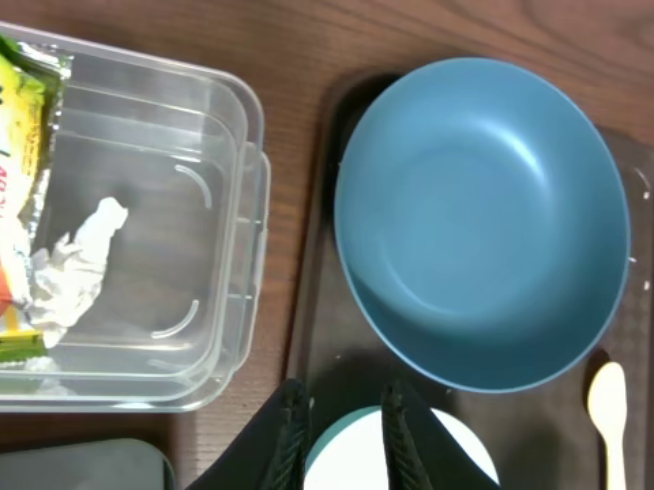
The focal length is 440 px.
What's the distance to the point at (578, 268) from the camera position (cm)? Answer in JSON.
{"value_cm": 30.0}
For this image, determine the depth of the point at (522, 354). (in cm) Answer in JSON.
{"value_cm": 28.2}
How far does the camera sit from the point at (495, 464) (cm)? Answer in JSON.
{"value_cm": 30.0}
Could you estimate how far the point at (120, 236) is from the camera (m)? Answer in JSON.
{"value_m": 0.257}
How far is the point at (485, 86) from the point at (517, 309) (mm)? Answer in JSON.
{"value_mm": 155}
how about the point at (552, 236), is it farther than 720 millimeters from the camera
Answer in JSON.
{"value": false}
